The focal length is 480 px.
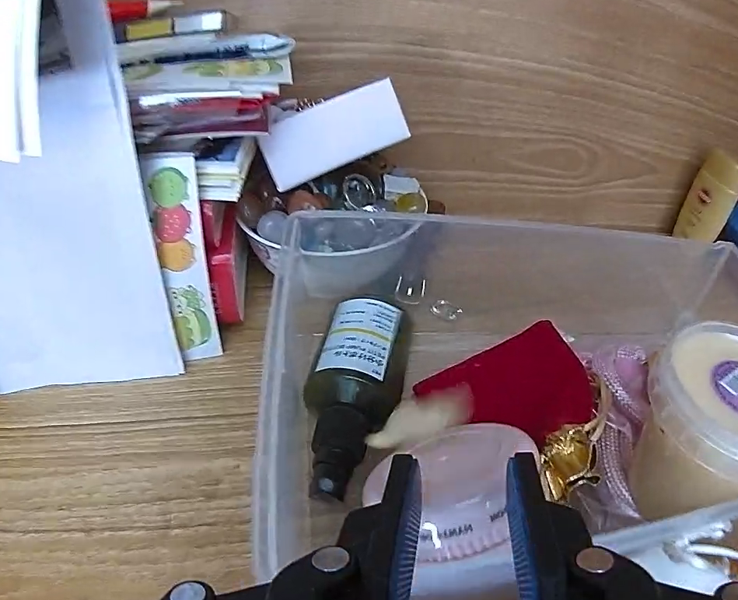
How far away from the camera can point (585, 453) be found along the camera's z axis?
167 mm

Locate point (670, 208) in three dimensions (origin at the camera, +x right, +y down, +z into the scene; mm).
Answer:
(275, -93, 375)

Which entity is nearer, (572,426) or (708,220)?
(572,426)

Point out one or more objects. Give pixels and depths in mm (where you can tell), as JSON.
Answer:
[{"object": "dark green bottle", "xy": [356, 367], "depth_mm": 187}, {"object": "pink case", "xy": [461, 468], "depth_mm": 139}, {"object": "beige spiral shell", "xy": [422, 422]}, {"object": "red pouch", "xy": [508, 375], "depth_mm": 214}, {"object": "clear plastic box", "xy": [282, 344]}, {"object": "cream tub", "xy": [733, 422], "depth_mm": 113}]

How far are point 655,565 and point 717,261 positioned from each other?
21.2cm

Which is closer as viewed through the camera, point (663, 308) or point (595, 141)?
point (663, 308)

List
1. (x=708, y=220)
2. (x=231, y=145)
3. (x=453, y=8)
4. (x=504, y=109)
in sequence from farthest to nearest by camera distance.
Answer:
(x=708, y=220)
(x=504, y=109)
(x=453, y=8)
(x=231, y=145)

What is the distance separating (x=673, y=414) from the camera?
12.3cm

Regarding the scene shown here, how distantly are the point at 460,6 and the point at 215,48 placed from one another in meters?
0.154

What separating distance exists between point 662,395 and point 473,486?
0.068 m

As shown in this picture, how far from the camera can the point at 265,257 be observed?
0.820 feet

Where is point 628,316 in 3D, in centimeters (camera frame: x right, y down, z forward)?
(16.0, 0.8, 26.5)

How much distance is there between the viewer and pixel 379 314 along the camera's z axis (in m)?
0.211

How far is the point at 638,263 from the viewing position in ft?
0.773

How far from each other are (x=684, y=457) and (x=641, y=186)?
12.39 inches

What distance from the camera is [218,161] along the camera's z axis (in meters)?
0.195

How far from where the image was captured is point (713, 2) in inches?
9.59

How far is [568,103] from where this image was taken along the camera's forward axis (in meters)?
0.303
